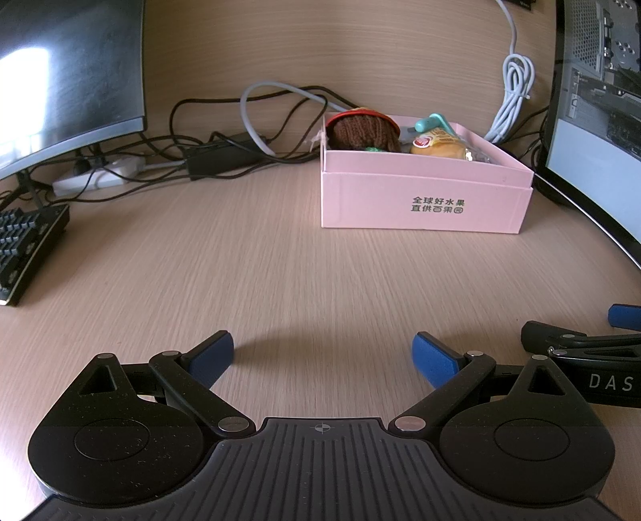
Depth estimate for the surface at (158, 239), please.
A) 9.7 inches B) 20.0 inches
A)
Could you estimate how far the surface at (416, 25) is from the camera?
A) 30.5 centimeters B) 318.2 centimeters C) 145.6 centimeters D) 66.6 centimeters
A)
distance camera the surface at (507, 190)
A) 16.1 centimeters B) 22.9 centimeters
B)
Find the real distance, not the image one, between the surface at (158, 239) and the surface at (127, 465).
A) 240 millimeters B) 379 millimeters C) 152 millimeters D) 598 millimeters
A)
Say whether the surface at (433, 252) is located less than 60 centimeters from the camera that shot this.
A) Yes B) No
A)
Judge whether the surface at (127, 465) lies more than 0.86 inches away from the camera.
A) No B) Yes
B)
